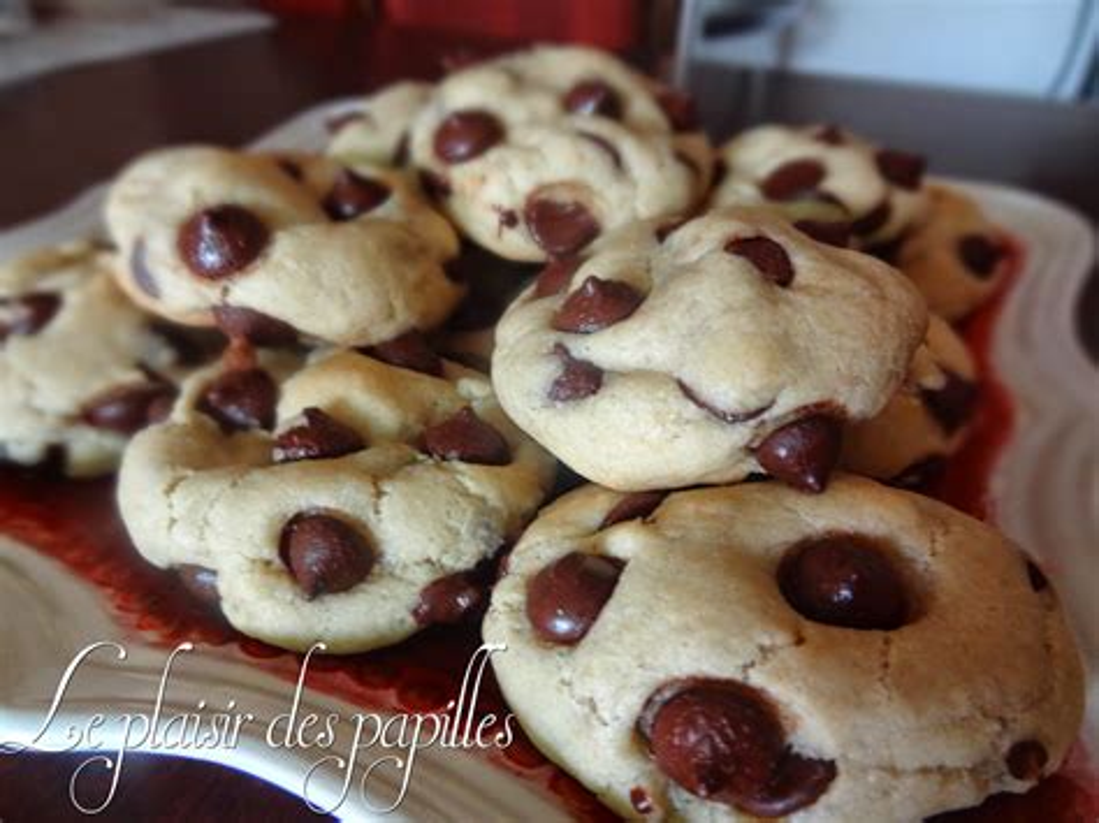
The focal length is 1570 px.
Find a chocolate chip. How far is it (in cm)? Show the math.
Position in the image: (845, 583)
Endpoints: (780, 564), (907, 603)
Size in the image = sqrt((907 - 780)^2 + (603 - 564)^2) = 133 px
Actual size ≈ 1.4 cm
Depth = focal length * actual size / size in the image = 1570 * 1.4 / 133 = 16.5 cm
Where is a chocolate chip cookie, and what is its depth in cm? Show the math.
Position in the image: (706, 351)
Endpoints: (492, 374), (923, 328)
Size in the image = sqrt((923 - 492)^2 + (374 - 328)^2) = 433 px
Actual size ≈ 4.8 cm
Depth = focal length * actual size / size in the image = 1570 * 4.8 / 433 = 17.4 cm
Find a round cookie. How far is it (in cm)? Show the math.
Position in the image: (332, 494)
Endpoints: (119, 499), (550, 481)
Size in the image = sqrt((550 - 119)^2 + (499 - 481)^2) = 431 px
Actual size ≈ 5.0 cm
Depth = focal length * actual size / size in the image = 1570 * 5.0 / 431 = 18.2 cm
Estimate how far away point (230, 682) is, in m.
0.174
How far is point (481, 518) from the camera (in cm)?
18.2
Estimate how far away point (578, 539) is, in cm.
17.3
